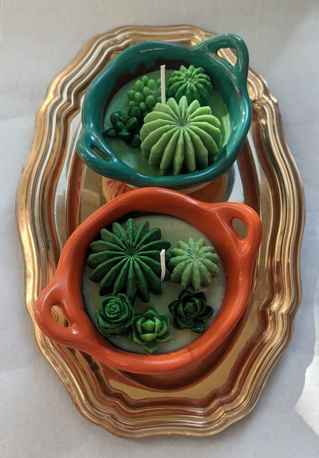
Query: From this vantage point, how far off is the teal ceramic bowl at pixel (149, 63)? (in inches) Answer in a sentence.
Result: From the lens, the teal ceramic bowl at pixel (149, 63) is about 17 in away.
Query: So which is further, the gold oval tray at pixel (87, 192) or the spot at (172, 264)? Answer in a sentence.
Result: Checking the gold oval tray at pixel (87, 192) against the spot at (172, 264), the farther from the camera turns out to be the gold oval tray at pixel (87, 192).
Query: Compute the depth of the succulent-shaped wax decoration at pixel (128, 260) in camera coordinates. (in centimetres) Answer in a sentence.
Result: From the lens, the succulent-shaped wax decoration at pixel (128, 260) is about 36 cm away.
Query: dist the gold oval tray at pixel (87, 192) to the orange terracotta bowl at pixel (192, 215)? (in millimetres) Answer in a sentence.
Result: The distance of the gold oval tray at pixel (87, 192) from the orange terracotta bowl at pixel (192, 215) is about 90 mm.
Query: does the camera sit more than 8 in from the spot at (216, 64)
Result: yes
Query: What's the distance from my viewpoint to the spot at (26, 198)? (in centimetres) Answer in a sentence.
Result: The distance between the lens and the spot at (26, 198) is 41 cm.
